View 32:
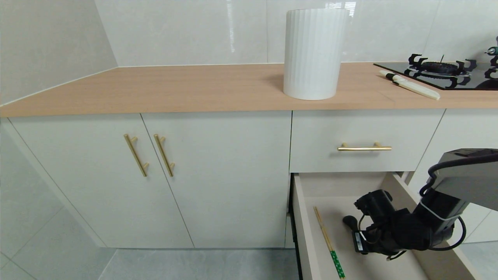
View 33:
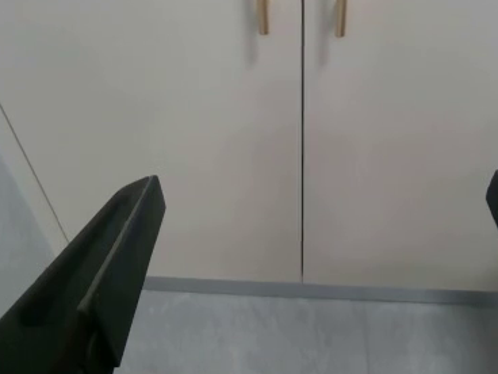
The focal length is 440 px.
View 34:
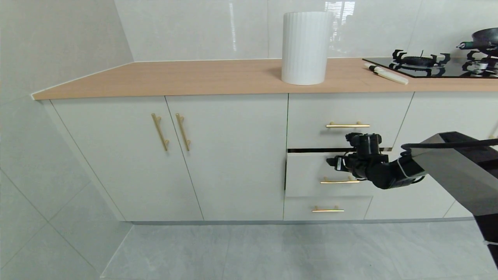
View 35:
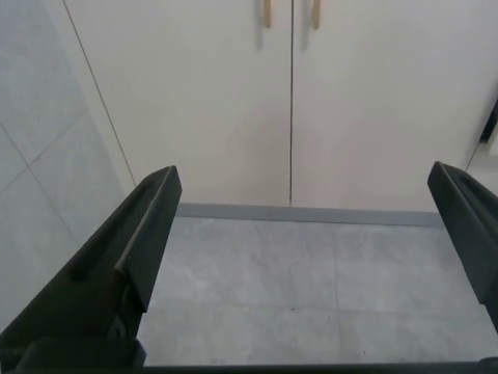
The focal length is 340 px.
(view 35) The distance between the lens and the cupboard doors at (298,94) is 0.672 metres.
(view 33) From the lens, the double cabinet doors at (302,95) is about 0.539 metres away.
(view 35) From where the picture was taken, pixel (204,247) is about 0.955 metres away.
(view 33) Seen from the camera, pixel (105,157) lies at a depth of 0.647 metres.
